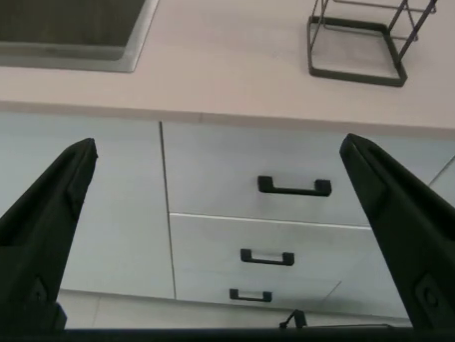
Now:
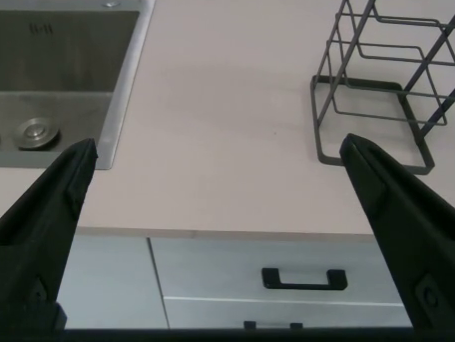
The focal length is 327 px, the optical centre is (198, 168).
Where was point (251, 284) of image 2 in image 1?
[247, 195]
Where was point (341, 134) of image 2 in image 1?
[330, 57]
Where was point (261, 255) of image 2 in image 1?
[258, 153]
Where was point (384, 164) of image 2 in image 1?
on the gripper
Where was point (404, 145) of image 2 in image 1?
[383, 67]
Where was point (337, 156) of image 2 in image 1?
[325, 70]
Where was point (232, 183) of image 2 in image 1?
[235, 84]
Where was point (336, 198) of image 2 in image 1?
[322, 97]
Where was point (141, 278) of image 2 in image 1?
[151, 184]
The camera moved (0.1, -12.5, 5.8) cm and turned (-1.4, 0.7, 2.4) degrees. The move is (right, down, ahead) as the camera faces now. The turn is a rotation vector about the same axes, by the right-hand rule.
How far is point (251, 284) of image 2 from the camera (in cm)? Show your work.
Same point in image 1: (247, 195)
Lens distortion: small
Without the rotation = (247, 195) rotated by (1.4, -0.7, -2.4) degrees = (244, 185)
Parallax in y = 185 - 284 = -99 px
Pixels from centre = 185 - 168 = 17 px
Depth = (focal length · move down - pixels from centre · move ahead) / parallax = (327 · (-12.5) - 17 · 5.8) / (-99) = (-4087.5 - 98.6) / (-99) = -4186.1 / (-99) = 42.3 cm
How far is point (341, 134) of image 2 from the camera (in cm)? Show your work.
Same point in image 1: (330, 57)
Lens distortion: small
Without the rotation = (330, 57) rotated by (1.4, -0.7, -2.4) degrees = (322, 43)
Parallax in y = 43 - 134 = -91 px
Pixels from centre = 43 - 168 = -125 px
Depth = (focal length · move down - pixels from centre · move ahead) / parallax = (327 · (-12.5) - (-125) · 5.8) / (-91) = (-4087.5 - (-725)) / (-91) = -3362.5 / (-91) = 37.0 cm
